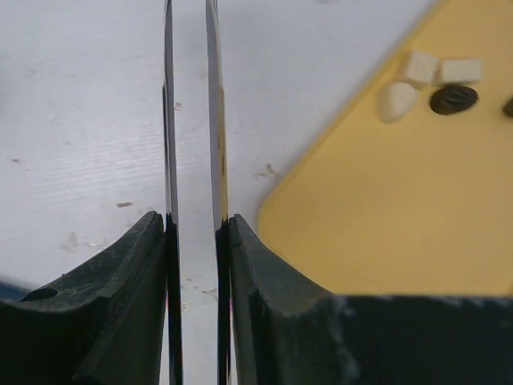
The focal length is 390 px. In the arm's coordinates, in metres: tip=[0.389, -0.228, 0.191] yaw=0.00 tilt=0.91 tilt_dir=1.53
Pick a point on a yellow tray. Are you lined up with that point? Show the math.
Yellow tray: at (429, 204)
Spot straight below the gripper: (193, 201)
Gap right in the picture ≈ 0.203 m
Gap up in the picture ≈ -0.001 m
Picture right, in the arm's axes = (cos(yaw), sin(yaw)) = (cos(0.00), sin(0.00)) = (1.000, 0.000)
Picture up, in the arm's axes = (-sin(yaw), cos(yaw)) = (0.000, 1.000)
Move = gap right · picture right + gap up · picture up = 0.203 · (1.000, 0.000) + (-0.001) · (0.000, 1.000) = (0.203, -0.001) m
Target = tip + move = (0.389, -0.228) + (0.203, -0.001) = (0.592, -0.229) m
Length of the move = √(0.203² + (-0.001)²) = 0.203 m
Lined up (within 0.02 m)? 0.203 ≥ 0.02, so no
